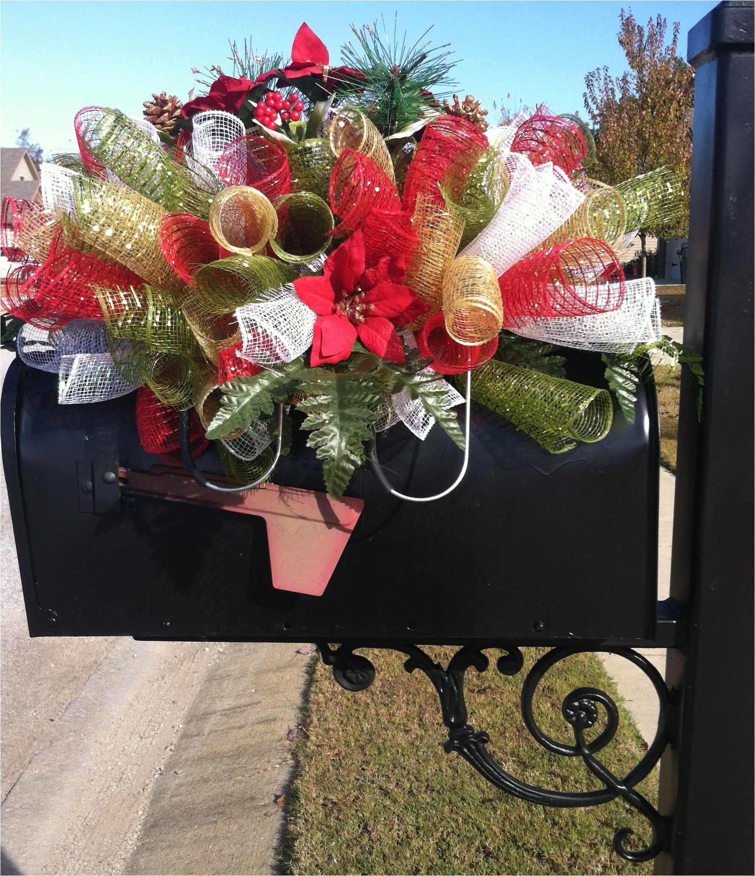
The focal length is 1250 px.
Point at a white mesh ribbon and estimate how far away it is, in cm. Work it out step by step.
Pixel: (603, 325)
Edge pixels: (516, 334), (659, 313)
Apparent size = √((659 − 516)² + (334 − 313)²) = 145 px
Physical size ≈ 11.0 cm
Distance = focal length × physical size ÷ apparent size = 1250 × 11.0 ÷ 145 = 94.8 cm
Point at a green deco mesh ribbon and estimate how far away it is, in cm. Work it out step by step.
Pixel: (145, 163)
Edge pixels: (76, 116), (208, 205)
Apparent size = √((208 − 76)² + (205 − 116)²) = 159 px
Physical size ≈ 12.1 cm
Distance = focal length × physical size ÷ apparent size = 1250 × 12.1 ÷ 159 = 95.1 cm
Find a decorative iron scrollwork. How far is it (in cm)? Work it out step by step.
Pixel: (573, 713)
Edge pixels: (320, 645), (670, 821)
Apparent size = √((670 − 320)² + (821 − 645)²) = 392 px
Physical size ≈ 34.3 cm
Distance = focal length × physical size ÷ apparent size = 1250 × 34.3 ÷ 392 = 109.4 cm
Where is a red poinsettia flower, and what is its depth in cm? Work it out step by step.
Pixel: (359, 305)
Edge pixels: (341, 361), (360, 231)
Apparent size = √((360 − 341)² + (361 − 231)²) = 131 px
Physical size ≈ 9.7 cm
Distance = focal length × physical size ÷ apparent size = 1250 × 9.7 ÷ 131 = 92.6 cm
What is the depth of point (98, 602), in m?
1.024
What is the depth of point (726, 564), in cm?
97.9
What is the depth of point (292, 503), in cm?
98.0
